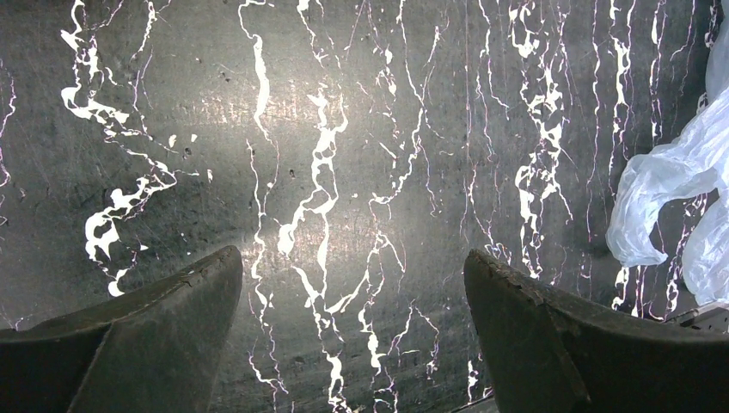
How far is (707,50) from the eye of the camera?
16.54 inches

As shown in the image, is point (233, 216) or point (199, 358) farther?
point (233, 216)

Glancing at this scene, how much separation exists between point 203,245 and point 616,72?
0.409m

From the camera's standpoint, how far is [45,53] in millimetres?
187

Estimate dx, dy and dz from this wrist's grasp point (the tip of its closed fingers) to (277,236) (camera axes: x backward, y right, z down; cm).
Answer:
(-10.0, -5.1, 0.0)

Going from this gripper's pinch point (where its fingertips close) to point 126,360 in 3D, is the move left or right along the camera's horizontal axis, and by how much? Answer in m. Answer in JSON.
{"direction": "left", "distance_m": 0.044}

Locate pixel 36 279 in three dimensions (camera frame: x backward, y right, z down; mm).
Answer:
(-199, -174, 37)

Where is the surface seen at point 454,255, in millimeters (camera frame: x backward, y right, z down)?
(-311, 81, 38)

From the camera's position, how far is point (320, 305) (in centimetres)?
26.8

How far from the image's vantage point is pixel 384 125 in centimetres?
27.0

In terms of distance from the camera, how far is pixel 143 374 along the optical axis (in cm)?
8.0

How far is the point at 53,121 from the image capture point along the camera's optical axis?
0.192m

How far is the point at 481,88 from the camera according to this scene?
0.300m

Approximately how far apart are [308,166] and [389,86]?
0.274ft

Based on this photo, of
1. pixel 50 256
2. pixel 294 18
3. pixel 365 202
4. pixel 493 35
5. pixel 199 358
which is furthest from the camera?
pixel 493 35

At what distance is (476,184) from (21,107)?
0.299 meters

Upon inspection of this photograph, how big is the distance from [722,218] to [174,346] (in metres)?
0.544

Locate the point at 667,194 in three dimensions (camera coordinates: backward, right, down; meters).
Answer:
(-0.369, 0.312, -0.016)

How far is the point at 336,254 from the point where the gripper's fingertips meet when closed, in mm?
120

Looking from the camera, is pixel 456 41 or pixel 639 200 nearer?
pixel 456 41

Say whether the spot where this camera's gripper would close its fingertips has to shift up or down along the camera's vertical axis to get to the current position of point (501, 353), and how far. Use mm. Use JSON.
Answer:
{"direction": "down", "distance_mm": 25}

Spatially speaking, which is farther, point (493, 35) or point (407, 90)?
point (493, 35)

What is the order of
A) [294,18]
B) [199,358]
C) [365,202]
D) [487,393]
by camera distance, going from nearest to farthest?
[199,358], [294,18], [365,202], [487,393]

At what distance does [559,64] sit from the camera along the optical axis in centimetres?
33.1

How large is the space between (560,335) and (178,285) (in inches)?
3.70

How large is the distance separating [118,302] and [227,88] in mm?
168

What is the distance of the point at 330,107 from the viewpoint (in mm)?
252
